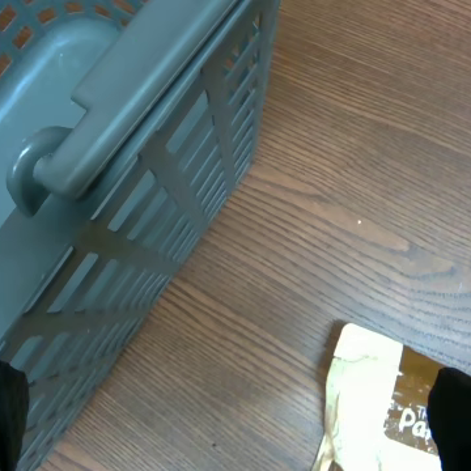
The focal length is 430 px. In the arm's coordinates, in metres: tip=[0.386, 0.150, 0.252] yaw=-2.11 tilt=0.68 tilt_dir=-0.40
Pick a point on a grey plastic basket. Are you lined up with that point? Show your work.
Grey plastic basket: pixel (111, 122)
Going straight down, the gripper lands at: (256, 346)
Gap right in the image ≈ -0.028 m
Gap up in the image ≈ 0.065 m
Image right, in the arm's axes = (cos(yaw), sin(yaw)) = (cos(-2.11), sin(-2.11)) = (-0.513, -0.858)
Image up, in the arm's axes = (-sin(yaw), cos(yaw)) = (0.858, -0.513)
Move = gap right × image right + gap up × image up = -0.028 × (-0.513, -0.858) + 0.065 × (0.858, -0.513) = (0.070, -0.009) m
Target = tip + move = (0.386, 0.150) + (0.070, -0.009) = (0.456, 0.141) m
Distance to move = √(0.070² + (-0.009)²) = 0.071 m
Lined up (within 0.02 m)? 0.071 ≥ 0.02, so no
